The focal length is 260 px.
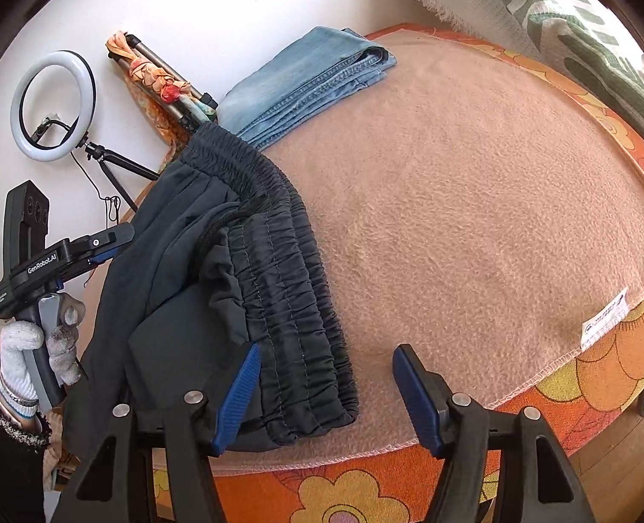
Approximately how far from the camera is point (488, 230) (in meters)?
0.124

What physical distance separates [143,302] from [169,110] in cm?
39.7

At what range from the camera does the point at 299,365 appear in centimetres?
12.4

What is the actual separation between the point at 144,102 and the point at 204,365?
0.525 metres

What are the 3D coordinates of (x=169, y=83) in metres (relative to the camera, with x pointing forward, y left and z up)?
(0.317, 0.263, 0.313)

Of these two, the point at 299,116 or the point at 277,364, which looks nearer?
the point at 277,364

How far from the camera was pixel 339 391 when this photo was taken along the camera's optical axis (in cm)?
11.5

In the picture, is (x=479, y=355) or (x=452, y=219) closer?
(x=479, y=355)

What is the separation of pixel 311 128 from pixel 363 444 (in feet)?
0.912

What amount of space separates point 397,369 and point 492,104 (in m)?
0.225

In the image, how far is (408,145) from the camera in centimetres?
18.0

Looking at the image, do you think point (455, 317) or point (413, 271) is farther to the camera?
point (413, 271)

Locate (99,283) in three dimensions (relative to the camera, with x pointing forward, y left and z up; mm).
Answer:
(465, 541, -43)

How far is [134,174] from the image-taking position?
1.674ft

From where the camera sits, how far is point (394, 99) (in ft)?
0.715

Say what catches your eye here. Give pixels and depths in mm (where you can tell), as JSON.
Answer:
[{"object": "ring light", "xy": [54, 105]}, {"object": "pink blanket", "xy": [469, 203], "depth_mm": 136}, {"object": "orange floral sheet", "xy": [576, 386]}]

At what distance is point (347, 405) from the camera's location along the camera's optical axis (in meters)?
0.111

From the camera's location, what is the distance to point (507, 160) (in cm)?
13.4
